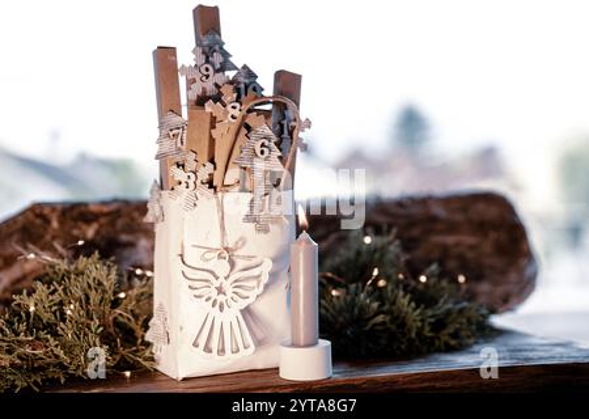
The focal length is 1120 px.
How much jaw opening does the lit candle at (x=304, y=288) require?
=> 26 millimetres
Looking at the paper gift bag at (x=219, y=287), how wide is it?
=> 126 millimetres
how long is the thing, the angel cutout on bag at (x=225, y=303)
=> 101 millimetres
